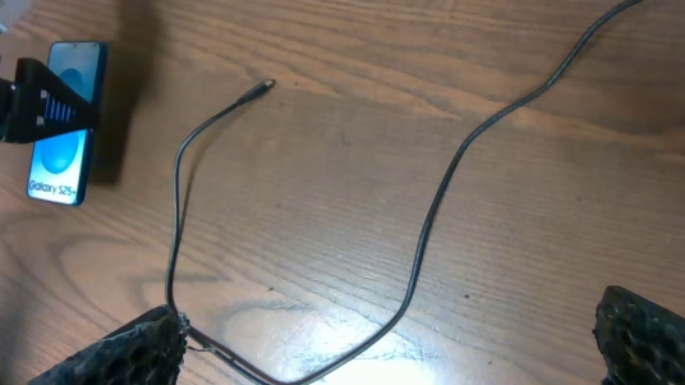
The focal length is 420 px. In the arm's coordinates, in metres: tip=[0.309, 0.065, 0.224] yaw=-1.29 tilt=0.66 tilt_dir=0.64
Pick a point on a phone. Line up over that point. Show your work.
Phone: pixel (77, 60)
Going straight down, the gripper lands at: (456, 278)
Gap right in the picture ≈ -0.347 m
Gap up in the picture ≈ 0.195 m
Picture right, in the arm's axes = (cos(yaw), sin(yaw)) = (cos(-1.29), sin(-1.29)) = (0.277, -0.961)
Picture up, in the arm's axes = (-sin(yaw), cos(yaw)) = (0.961, 0.277)
Move = gap right · picture right + gap up · picture up = -0.347 · (0.277, -0.961) + 0.195 · (0.961, 0.277) = (0.091, 0.387) m
Target = tip + move = (0.309, 0.065) + (0.091, 0.387) = (0.400, 0.452) m
Length of the move = √(0.091² + 0.387²) = 0.398 m
Lined up already (within 0.02 m)? 0.398 ≥ 0.02, so no
